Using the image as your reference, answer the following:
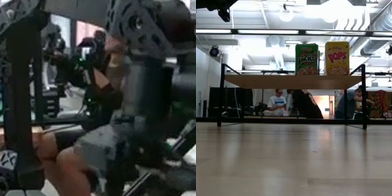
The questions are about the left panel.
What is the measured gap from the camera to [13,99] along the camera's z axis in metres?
0.65

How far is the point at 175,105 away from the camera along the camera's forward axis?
0.48 metres

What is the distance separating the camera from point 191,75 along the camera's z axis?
0.46 metres

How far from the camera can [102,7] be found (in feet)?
1.73

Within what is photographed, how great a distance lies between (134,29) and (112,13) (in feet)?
0.13

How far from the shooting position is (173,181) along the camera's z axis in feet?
1.48

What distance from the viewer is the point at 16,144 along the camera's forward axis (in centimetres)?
65.9

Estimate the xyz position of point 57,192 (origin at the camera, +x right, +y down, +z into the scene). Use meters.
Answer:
(-0.192, 0.461, 1.871)

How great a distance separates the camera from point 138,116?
1.586ft

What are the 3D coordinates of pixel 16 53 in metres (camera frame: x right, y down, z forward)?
(-0.135, -0.075, 0.638)

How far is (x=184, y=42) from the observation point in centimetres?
49.7

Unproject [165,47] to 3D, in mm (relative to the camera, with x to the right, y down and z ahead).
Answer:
(70, -54, 469)

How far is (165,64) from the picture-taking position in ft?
1.58

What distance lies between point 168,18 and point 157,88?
8.0 cm
